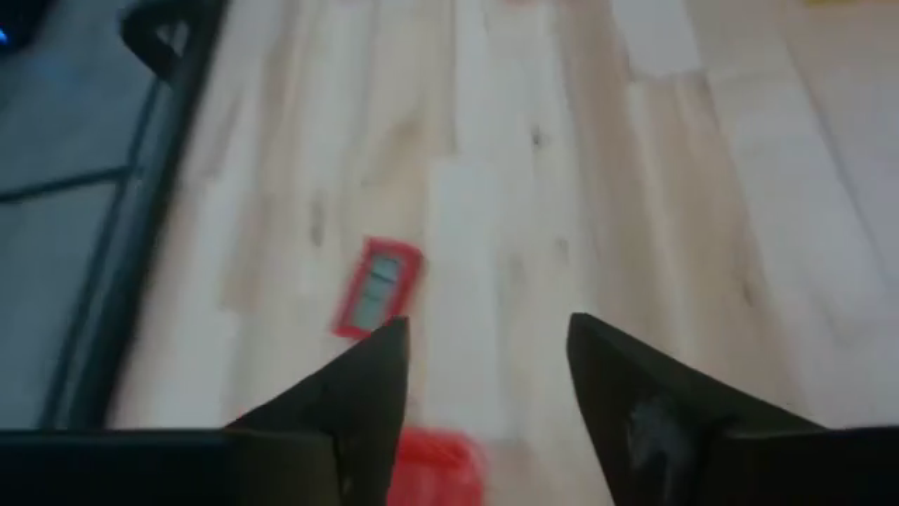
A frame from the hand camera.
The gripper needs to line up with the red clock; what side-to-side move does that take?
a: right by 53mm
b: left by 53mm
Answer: b
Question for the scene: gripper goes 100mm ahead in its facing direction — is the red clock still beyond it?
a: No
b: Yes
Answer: b
